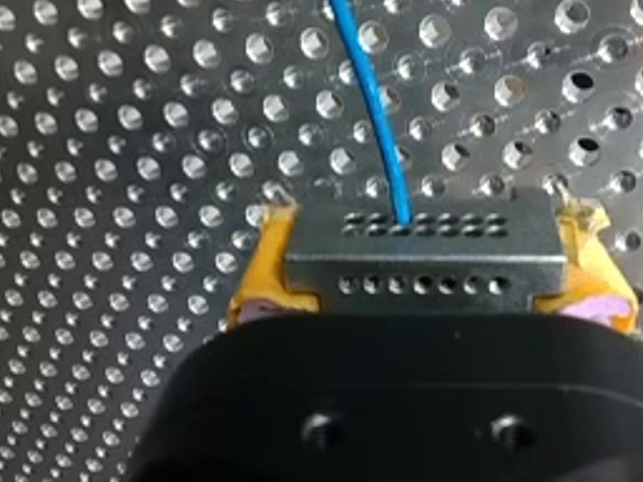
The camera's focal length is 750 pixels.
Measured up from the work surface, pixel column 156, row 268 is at 0 mm.
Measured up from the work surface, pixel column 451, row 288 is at 113 mm.
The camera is 206 mm above the work surface.
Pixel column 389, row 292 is 116 mm above the work surface.
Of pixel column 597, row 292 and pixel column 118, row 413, pixel column 118, row 413 is lower.
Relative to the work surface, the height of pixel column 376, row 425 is 156 mm.
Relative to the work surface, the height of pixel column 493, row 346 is 142 mm.
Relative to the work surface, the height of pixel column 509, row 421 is 151 mm.
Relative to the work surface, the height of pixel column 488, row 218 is 102 mm.
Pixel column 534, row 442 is 153 mm above the work surface.
